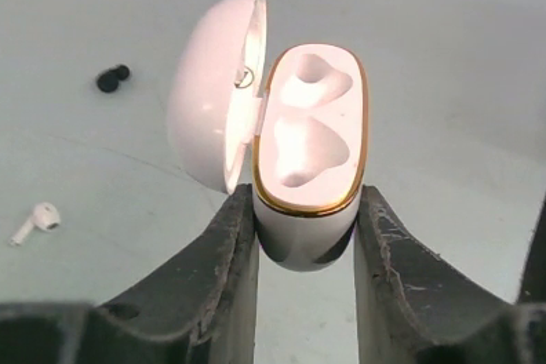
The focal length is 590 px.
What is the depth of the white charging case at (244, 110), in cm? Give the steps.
Real span ~ 4.2 cm
Endpoints: (179, 65), (360, 189)
Span in the image = sqrt((360 - 179)**2 + (189 - 65)**2) = 219 px
Distance = focal length * real span / span in the image = 590 * 4.2 / 219 = 11.3 cm
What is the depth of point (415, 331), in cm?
6.3
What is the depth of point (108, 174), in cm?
39.9
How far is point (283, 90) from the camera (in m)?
0.130
